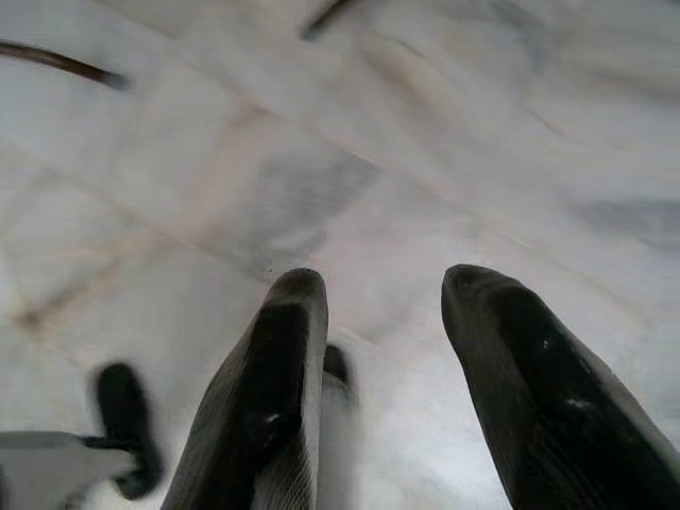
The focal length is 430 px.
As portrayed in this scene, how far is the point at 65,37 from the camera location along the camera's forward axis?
0.802m

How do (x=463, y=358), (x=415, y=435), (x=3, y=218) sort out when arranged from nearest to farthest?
(x=463, y=358)
(x=415, y=435)
(x=3, y=218)

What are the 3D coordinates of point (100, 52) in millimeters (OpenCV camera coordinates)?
(-448, -371, 797)

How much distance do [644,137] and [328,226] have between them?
60.3 centimetres

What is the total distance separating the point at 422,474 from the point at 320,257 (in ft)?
1.118

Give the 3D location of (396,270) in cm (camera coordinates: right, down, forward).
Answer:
(8.6, 2.9, 65.9)

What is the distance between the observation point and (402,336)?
636mm

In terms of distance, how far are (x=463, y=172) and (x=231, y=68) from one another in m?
0.460

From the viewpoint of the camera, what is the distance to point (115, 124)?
2.550ft

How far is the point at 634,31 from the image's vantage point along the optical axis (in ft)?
2.621

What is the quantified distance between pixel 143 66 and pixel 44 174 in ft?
0.871

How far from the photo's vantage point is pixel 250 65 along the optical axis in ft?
2.576

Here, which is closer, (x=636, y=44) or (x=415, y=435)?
(x=415, y=435)

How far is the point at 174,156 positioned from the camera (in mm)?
758

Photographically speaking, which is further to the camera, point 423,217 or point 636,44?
point 636,44

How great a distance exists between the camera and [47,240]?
72.6 cm

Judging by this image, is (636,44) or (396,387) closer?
(396,387)

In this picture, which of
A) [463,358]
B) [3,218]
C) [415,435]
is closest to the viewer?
[463,358]

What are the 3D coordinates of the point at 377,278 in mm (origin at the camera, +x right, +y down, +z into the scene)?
(57, 42, 657)

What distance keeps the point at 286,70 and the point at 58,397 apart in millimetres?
652

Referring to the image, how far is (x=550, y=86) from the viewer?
2.564ft

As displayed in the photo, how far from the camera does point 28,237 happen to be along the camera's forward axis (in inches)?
28.73

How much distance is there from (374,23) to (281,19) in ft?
0.571
